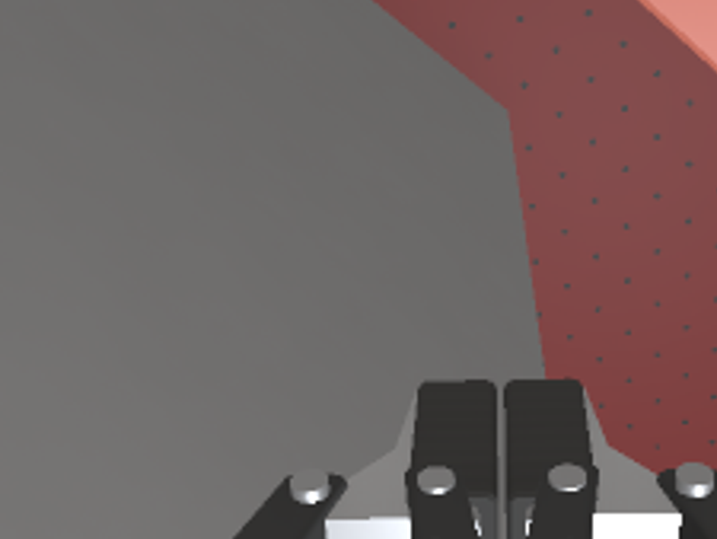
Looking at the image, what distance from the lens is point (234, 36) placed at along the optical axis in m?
0.842

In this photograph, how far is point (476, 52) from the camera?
121.6 cm

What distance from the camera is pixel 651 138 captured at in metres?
1.246

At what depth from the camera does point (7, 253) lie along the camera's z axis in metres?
0.480

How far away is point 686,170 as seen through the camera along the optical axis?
126.1cm

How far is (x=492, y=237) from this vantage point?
2.928 ft

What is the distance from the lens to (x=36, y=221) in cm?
51.0

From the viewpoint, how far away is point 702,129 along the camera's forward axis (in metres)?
1.235

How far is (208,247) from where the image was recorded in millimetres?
589

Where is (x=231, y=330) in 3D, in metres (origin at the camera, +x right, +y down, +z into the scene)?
(-0.062, 0.030, 0.544)
